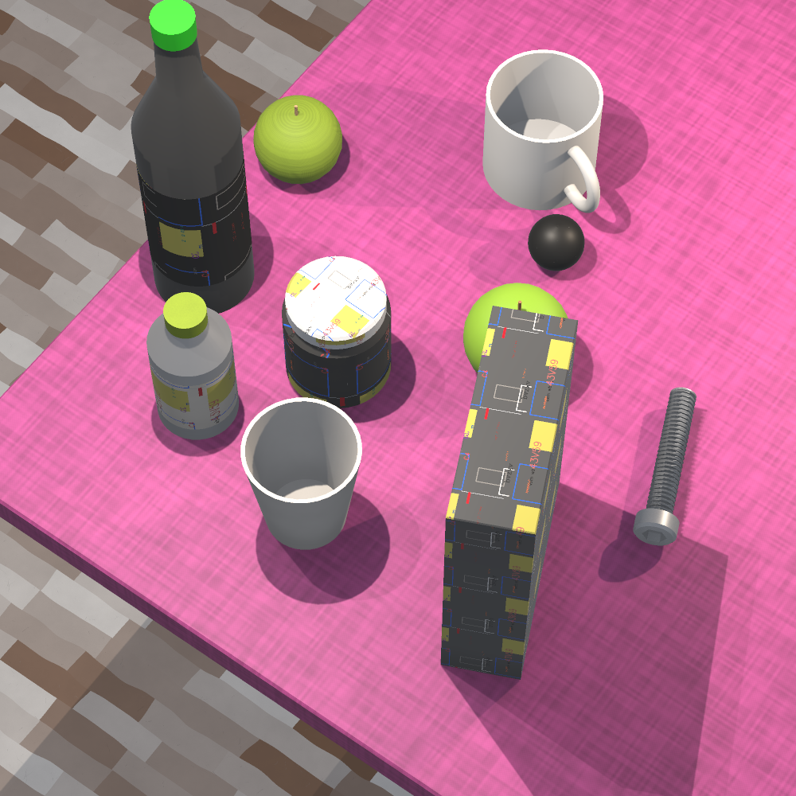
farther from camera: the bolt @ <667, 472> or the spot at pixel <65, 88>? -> spot at pixel <65, 88>
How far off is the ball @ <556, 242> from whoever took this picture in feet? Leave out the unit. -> 6
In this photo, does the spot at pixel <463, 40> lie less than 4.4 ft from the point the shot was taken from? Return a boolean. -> false
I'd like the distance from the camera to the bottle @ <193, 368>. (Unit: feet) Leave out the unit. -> 6
